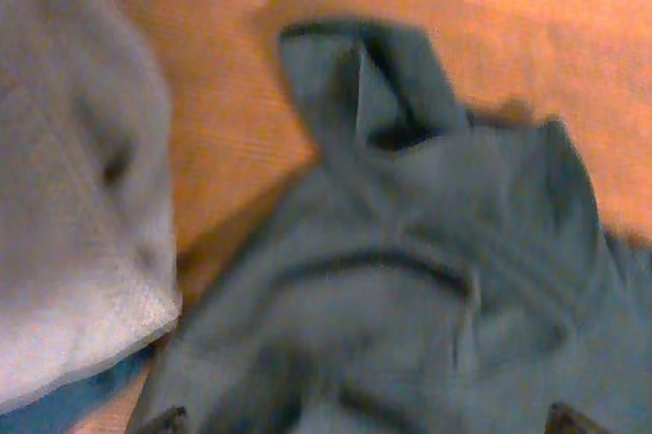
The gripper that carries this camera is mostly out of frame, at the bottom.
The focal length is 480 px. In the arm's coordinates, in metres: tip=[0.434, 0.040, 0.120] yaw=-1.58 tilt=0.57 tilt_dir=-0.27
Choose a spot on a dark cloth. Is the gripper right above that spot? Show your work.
Dark cloth: at (487, 321)
Spot straight below the gripper: (324, 358)
Offset right in the picture ≈ 0.082 m
Offset up in the picture ≈ 0.018 m
Picture right, in the arm's axes = (cos(yaw), sin(yaw)) = (cos(-1.58), sin(-1.58)) = (-0.009, -1.000)
Picture up, in the arm's axes = (-sin(yaw), cos(yaw)) = (1.000, -0.009)
Move = offset right * picture right + offset up * picture up = 0.082 * (-0.009, -1.000) + 0.018 * (1.000, -0.009) = (0.017, -0.082) m
New position = tip + move = (0.434, 0.040) + (0.017, -0.082) = (0.451, -0.042) m
Distance to move = sqrt(0.017^2 + (-0.082)^2) = 0.084 m
Lined up (within 0.02 m)? 0.084 >= 0.02, so no
